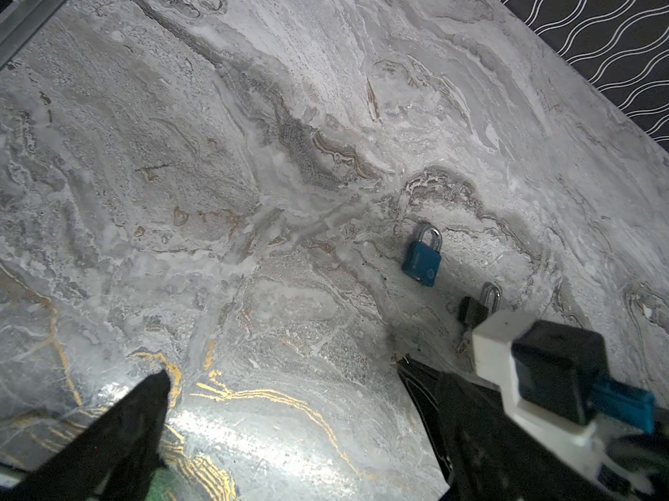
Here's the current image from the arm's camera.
The camera is separated from the point at x=215, y=341 by 235mm.
In this image, the depth of the point at x=126, y=76 is roughly 225mm.
The range from the camera to the point at x=304, y=62 is 299mm.
